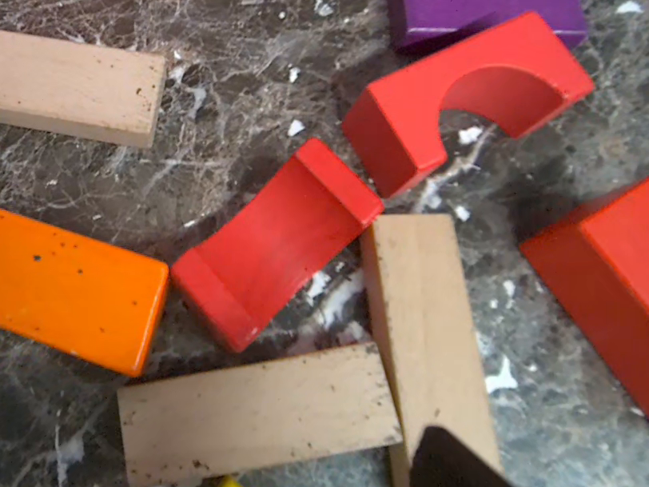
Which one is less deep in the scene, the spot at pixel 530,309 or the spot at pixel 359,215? spot at pixel 359,215
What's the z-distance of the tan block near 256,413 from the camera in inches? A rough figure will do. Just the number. 6
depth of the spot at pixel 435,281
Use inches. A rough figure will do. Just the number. 7
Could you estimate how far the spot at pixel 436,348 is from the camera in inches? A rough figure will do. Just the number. 7
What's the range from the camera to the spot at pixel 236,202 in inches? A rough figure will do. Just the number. 7
